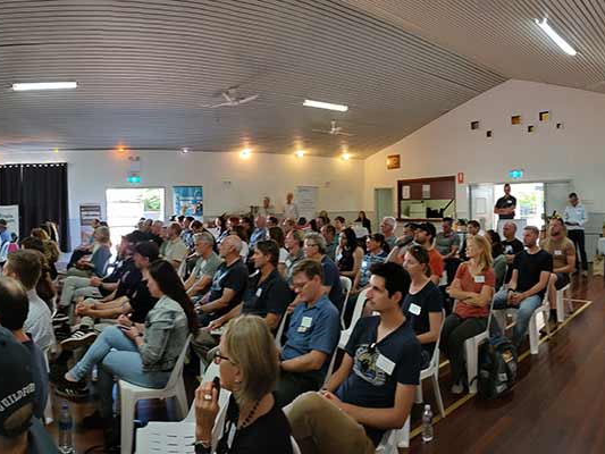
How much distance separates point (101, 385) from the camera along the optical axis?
392cm

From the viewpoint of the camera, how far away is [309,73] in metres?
10.8

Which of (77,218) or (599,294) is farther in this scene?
(77,218)

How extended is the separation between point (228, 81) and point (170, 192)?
5656 mm

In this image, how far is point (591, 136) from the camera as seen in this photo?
14560 millimetres

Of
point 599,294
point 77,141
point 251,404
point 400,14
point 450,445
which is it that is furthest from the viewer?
point 77,141

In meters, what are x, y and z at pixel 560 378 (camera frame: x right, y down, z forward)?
(1.80, 1.12, 5.88)

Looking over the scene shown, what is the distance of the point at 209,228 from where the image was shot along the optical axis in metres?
14.4

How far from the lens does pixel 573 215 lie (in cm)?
1355

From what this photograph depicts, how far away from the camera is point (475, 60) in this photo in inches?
497

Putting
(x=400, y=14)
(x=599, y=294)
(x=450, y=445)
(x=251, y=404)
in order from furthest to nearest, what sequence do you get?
1. (x=599, y=294)
2. (x=400, y=14)
3. (x=450, y=445)
4. (x=251, y=404)

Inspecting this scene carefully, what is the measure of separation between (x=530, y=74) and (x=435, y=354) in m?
9.69

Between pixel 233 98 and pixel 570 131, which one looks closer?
pixel 233 98

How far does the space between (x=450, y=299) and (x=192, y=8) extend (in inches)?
164

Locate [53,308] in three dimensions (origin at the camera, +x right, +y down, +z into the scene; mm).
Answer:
(-1874, 622, 5053)

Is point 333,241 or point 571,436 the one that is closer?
point 571,436

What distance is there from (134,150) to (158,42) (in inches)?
275

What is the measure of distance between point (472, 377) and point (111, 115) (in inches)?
355

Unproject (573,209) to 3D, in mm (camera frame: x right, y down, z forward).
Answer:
(4352, -300, 13562)

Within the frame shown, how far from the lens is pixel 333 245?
31.4ft

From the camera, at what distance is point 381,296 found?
3152 millimetres

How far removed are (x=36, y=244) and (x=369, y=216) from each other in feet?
43.3

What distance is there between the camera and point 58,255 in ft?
27.4
